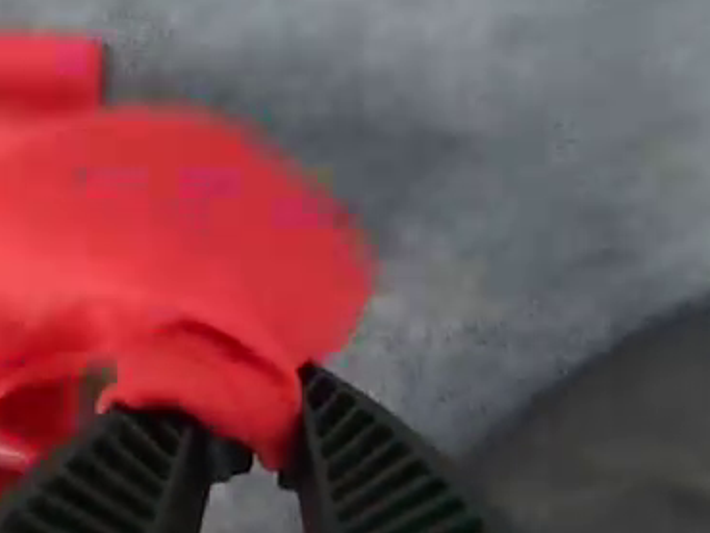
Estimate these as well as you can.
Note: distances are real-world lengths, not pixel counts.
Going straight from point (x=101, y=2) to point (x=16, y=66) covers 3.4cm.
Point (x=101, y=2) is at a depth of 27.7cm.
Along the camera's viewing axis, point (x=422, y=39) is 30.7cm out.
